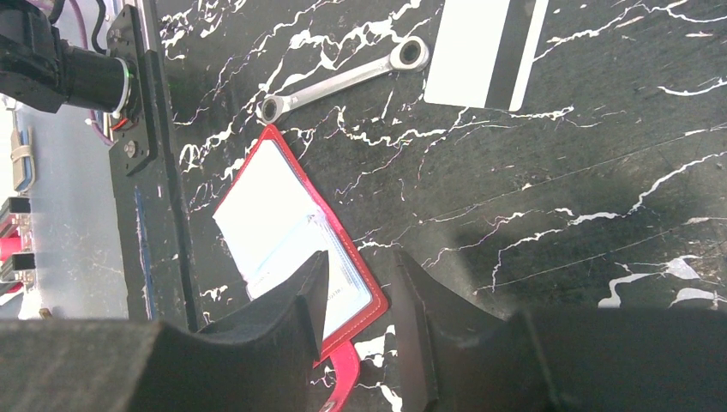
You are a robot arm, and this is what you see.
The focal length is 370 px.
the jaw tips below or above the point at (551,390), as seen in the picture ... above
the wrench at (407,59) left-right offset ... 2.8 cm right
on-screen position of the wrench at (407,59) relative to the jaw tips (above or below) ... above
